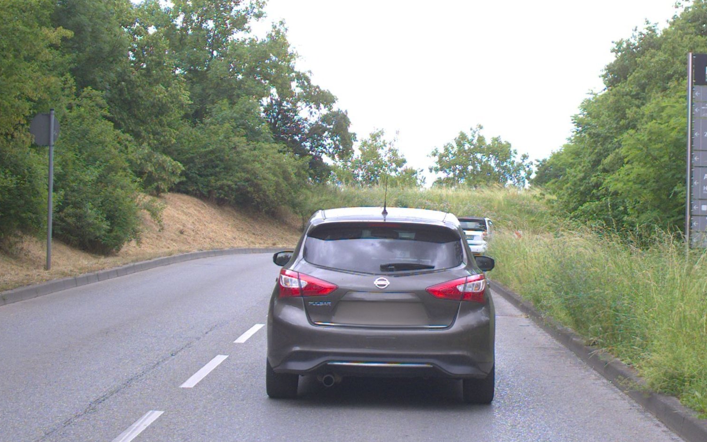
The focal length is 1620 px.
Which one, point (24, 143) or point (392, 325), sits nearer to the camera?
point (392, 325)

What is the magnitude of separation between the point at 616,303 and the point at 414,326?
15.4ft

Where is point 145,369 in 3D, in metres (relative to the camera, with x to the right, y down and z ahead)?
(-1.91, 1.35, 14.86)

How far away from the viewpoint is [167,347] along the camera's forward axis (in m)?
17.0

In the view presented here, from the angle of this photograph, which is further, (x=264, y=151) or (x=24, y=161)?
(x=264, y=151)

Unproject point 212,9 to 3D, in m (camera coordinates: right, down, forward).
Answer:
(-5.71, -8.54, 65.67)

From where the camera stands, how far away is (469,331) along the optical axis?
11.7 meters

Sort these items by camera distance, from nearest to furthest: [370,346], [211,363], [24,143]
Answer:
1. [370,346]
2. [211,363]
3. [24,143]

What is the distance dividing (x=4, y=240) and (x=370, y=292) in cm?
2071

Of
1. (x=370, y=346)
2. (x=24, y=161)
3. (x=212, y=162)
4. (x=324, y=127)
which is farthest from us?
(x=324, y=127)

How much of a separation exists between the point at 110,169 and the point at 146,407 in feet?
88.9

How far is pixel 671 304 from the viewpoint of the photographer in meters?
15.6

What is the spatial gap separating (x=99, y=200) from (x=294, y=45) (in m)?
30.6

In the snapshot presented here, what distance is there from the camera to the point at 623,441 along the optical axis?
36.1ft

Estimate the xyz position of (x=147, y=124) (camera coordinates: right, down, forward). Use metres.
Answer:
(-6.12, -2.83, 48.08)

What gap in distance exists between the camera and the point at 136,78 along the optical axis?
1895 inches

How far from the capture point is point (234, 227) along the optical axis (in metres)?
57.0

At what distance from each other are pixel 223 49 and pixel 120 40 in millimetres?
20430

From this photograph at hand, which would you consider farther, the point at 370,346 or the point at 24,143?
the point at 24,143

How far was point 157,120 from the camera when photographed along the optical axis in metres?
49.8

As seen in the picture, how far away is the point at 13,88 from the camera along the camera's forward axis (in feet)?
77.0

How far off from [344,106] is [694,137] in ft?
165

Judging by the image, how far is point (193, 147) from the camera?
59.6 m
